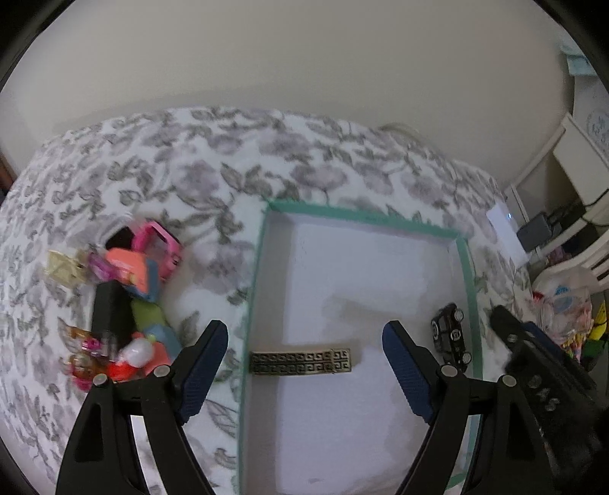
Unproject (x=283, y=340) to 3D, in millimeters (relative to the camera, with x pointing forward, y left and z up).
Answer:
(195, 17, -68)

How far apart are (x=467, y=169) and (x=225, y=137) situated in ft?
1.500

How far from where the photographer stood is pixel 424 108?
327 millimetres

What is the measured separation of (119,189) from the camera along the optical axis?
0.796 feet

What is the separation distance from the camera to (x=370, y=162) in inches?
12.22

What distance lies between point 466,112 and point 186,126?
0.517 meters

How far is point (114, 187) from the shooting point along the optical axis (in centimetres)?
24.3

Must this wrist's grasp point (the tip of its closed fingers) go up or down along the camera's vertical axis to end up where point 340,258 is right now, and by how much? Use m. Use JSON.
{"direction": "up", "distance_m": 0.038}

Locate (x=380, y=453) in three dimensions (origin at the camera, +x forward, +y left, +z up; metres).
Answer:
(0.156, -0.072, -0.180)

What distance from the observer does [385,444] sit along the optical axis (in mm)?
161

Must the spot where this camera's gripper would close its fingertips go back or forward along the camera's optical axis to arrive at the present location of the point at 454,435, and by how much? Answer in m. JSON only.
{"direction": "back", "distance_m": 0.089}

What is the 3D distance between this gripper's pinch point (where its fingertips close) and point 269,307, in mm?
82

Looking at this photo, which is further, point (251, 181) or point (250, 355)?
point (251, 181)

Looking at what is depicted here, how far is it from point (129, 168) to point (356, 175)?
1.098 ft

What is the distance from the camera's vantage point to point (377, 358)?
198mm

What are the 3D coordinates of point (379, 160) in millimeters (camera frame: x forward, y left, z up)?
(316, -114, 153)

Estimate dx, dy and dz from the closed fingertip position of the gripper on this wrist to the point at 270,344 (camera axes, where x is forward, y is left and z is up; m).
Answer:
(0.062, 0.029, -0.036)

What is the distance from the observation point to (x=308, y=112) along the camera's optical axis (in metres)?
0.374

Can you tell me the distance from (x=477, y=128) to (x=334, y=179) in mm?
364

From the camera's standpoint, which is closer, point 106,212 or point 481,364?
point 481,364

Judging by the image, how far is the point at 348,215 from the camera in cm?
23.5

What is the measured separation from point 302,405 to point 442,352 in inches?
5.66

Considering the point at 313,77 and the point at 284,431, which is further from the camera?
the point at 313,77

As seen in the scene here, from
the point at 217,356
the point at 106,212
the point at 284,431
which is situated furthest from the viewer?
the point at 106,212

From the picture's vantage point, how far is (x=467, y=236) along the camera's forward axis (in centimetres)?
28.3

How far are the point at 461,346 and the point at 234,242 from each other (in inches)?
9.92

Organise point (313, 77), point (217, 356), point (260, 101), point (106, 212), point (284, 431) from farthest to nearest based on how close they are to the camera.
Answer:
point (260, 101) > point (313, 77) > point (106, 212) > point (284, 431) > point (217, 356)
